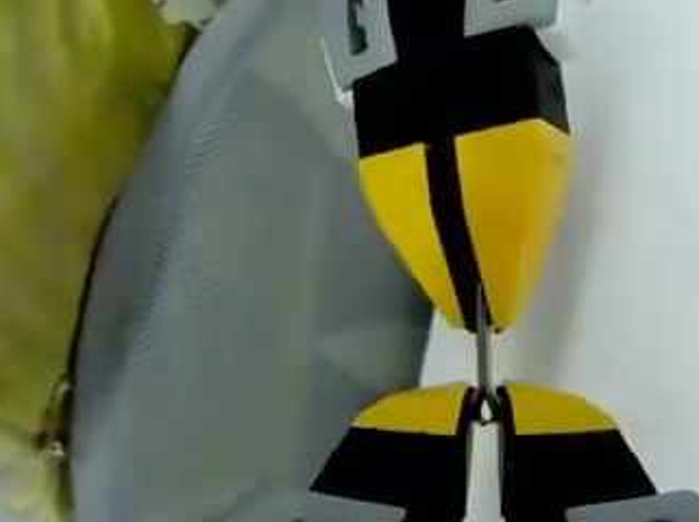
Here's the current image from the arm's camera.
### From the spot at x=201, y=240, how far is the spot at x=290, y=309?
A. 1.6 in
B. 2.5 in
B. 2.5 in

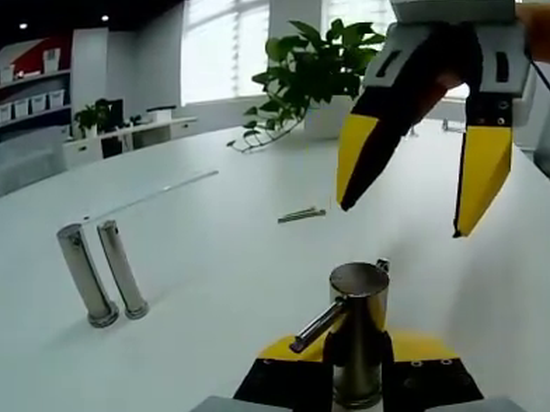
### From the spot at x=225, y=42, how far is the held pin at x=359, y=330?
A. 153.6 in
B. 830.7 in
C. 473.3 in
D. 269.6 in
A. 153.6 in

